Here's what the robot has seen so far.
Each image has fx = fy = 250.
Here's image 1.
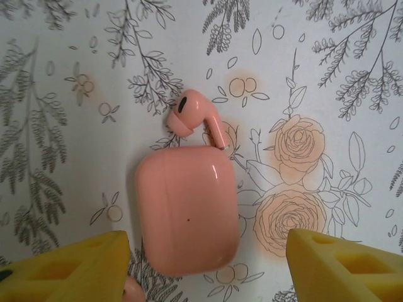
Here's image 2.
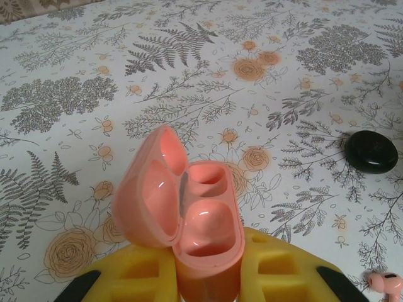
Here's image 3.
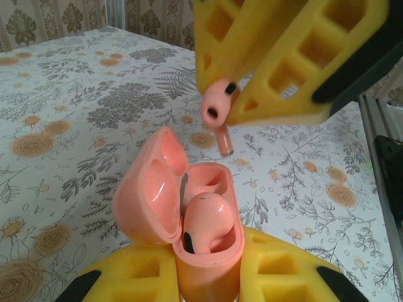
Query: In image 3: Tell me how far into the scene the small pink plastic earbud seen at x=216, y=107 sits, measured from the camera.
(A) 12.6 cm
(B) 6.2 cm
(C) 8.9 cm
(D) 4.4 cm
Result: C
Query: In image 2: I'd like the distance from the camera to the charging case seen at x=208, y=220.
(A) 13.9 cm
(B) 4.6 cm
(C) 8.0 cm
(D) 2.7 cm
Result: C
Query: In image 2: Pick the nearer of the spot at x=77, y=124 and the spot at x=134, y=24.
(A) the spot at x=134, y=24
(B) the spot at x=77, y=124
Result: B
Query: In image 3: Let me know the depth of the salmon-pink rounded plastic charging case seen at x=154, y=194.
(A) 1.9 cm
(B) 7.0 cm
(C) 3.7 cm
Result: B
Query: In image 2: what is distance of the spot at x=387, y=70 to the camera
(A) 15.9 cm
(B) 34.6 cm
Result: B
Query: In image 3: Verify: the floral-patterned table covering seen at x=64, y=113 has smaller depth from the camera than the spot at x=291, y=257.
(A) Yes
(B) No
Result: B
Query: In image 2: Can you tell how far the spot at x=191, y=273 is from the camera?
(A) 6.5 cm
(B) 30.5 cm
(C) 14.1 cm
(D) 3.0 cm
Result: A
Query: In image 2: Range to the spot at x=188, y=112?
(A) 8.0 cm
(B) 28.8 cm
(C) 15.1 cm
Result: B
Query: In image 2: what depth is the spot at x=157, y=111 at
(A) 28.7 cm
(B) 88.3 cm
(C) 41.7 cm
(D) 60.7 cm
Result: A
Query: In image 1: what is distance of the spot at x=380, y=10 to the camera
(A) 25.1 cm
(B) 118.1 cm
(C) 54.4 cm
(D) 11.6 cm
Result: D
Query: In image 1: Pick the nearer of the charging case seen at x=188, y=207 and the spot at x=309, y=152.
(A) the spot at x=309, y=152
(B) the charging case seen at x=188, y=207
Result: B
